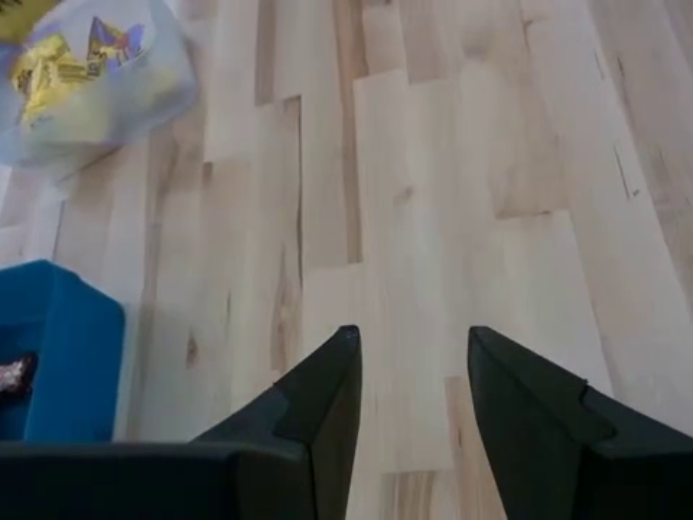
[INFO] distance camera to the spot at <514, 488>: 8 centimeters
[INFO] the spot at <273, 168> to the spot at <519, 136> dist: 18 centimeters
[INFO] farthest of the spot at <45, 403> and the spot at <277, 142>: the spot at <277, 142>
[INFO] measured depth of the spot at <519, 136>: 30 centimeters
